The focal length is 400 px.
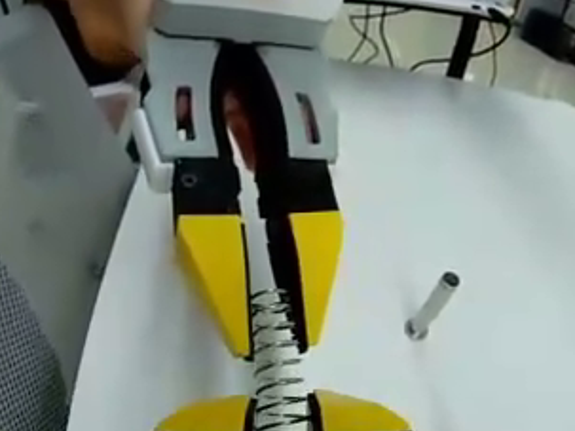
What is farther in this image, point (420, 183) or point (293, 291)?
point (420, 183)

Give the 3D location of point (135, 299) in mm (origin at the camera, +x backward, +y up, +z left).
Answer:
(-245, -54, 98)

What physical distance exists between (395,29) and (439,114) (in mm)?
3046

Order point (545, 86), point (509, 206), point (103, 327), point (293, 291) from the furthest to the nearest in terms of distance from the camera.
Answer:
point (545, 86) → point (509, 206) → point (103, 327) → point (293, 291)

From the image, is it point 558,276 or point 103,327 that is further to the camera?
point 558,276

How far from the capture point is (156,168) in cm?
13.6

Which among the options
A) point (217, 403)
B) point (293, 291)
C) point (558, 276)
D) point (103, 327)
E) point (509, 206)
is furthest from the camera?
point (509, 206)

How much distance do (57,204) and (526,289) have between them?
361 millimetres

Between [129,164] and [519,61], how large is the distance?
4051 mm

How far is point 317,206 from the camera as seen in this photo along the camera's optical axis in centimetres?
14.9

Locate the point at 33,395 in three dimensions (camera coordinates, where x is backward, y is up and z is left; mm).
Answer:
(-185, -106, 148)

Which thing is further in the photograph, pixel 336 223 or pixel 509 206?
pixel 509 206

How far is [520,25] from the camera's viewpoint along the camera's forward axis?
3.761 m

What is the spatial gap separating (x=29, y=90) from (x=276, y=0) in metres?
0.187

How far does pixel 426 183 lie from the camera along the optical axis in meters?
0.370

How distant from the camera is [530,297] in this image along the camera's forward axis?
11.08 inches

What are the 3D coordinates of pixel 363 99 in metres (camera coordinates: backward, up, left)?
(-0.478, 0.142, -0.094)

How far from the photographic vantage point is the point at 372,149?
0.400 meters

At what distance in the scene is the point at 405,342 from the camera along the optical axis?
0.803ft

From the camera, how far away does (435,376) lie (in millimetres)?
228

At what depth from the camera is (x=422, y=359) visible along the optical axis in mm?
237

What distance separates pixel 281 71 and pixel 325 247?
0.077 m

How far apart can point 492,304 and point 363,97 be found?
303mm
